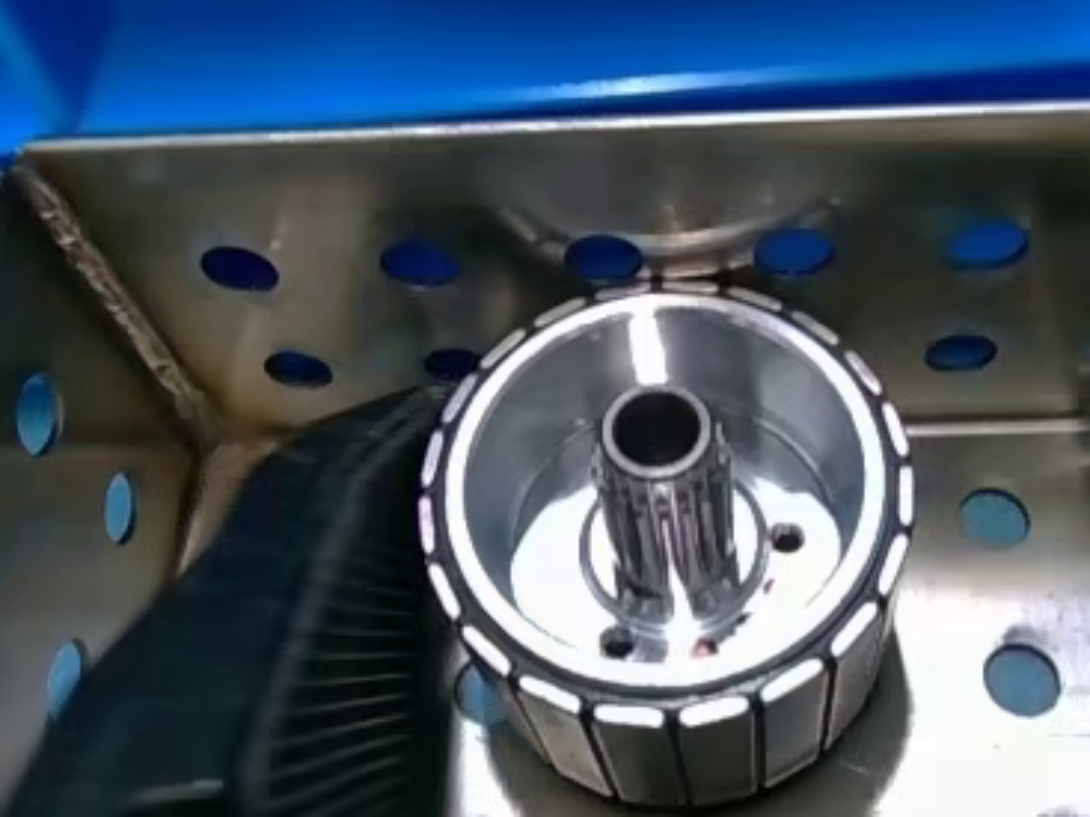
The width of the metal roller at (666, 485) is 3.3 centimeters.
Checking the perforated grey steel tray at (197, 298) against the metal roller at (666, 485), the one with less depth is the metal roller.
